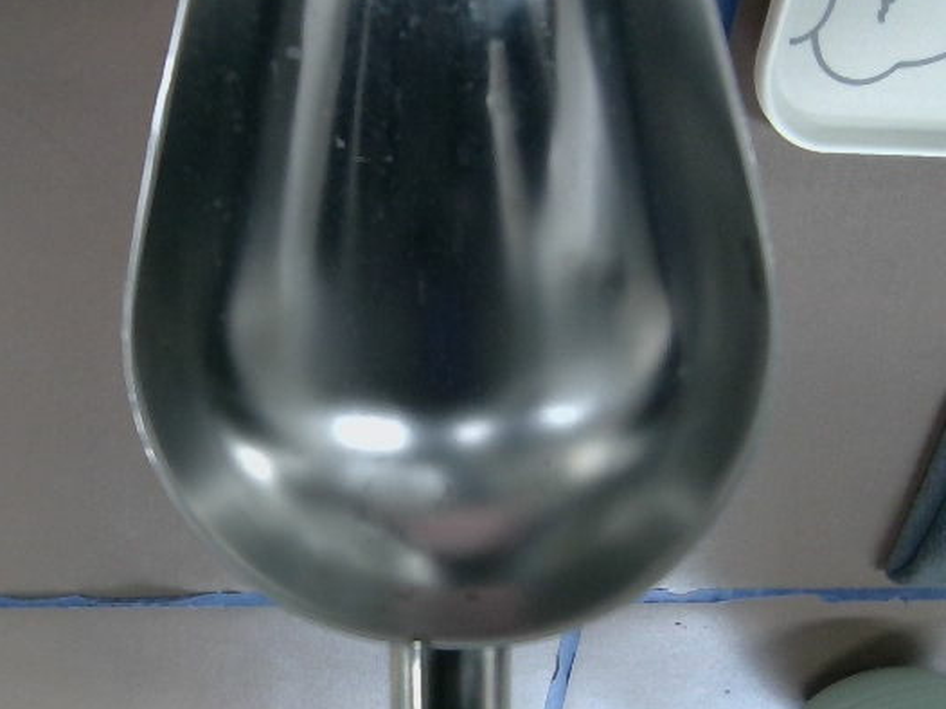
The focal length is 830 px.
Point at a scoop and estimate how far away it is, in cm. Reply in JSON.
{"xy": [445, 333], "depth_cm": 9.5}
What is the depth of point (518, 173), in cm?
9.3
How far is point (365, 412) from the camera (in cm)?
9.7
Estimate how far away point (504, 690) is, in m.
0.114
